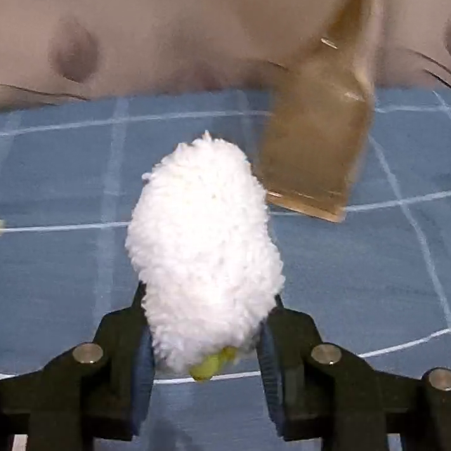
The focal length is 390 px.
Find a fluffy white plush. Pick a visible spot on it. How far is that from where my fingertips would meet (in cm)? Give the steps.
Where the fingertips would meet: pixel (204, 275), depth ≈ 13.1 cm
Fluffy white plush: pixel (203, 253), depth ≈ 9.6 cm
Forward = object depth − fingertip depth = 9.6 − 13.1 = -3.5 cm
Right of the fingertips ≈ 0.0 cm
Down from the fingertips ≈ -1.5 cm
Straight-line distance = √(forward² + right² + down²) = √((-3.5)² + 0.0² + (-1.5)²) = 3.8 cm
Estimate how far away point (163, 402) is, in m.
0.209
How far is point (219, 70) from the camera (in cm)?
40.6
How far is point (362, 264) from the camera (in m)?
0.271
